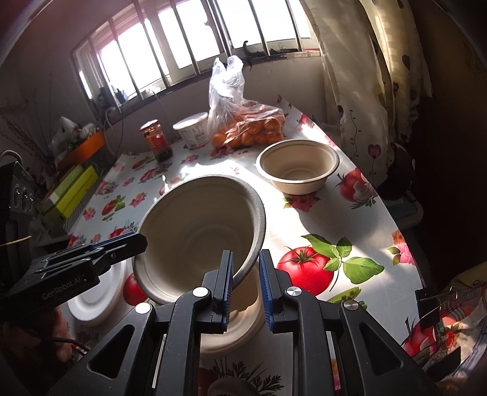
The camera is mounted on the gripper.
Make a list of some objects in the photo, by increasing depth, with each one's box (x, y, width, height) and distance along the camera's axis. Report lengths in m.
- plastic bag of oranges: [208, 55, 77, 93]; 0.463 m
- glass jar: [140, 119, 33, 43]; 0.508 m

